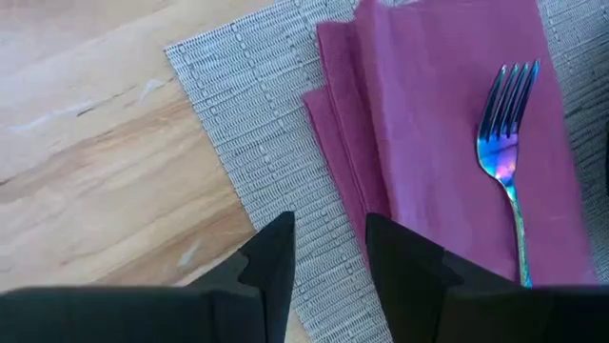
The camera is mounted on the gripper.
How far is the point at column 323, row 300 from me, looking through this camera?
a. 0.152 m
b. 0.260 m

a.

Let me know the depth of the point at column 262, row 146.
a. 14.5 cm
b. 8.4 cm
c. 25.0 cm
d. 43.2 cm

a.

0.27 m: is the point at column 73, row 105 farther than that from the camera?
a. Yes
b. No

b.

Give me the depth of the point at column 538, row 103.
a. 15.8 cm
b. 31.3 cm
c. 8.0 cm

a.

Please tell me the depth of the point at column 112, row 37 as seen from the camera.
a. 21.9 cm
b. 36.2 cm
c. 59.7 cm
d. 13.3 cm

d.

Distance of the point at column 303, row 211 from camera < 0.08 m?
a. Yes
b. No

b.

